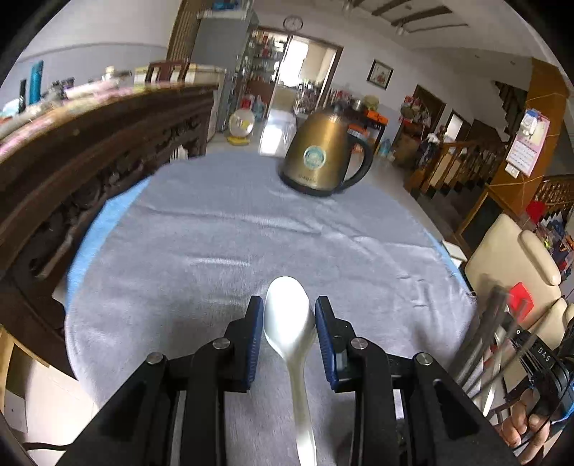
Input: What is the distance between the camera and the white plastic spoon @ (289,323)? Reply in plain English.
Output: I'd say 11.4 centimetres.
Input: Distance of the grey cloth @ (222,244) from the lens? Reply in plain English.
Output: 33.9 centimetres.
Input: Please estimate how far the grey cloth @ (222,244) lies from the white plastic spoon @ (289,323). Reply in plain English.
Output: Close to 25.1 centimetres.
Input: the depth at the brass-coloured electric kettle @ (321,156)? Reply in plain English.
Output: About 47.3 centimetres from the camera.
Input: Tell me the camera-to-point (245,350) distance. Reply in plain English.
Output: Its depth is about 7.7 centimetres.
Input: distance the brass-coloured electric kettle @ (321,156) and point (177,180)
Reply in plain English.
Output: About 33.3 centimetres.
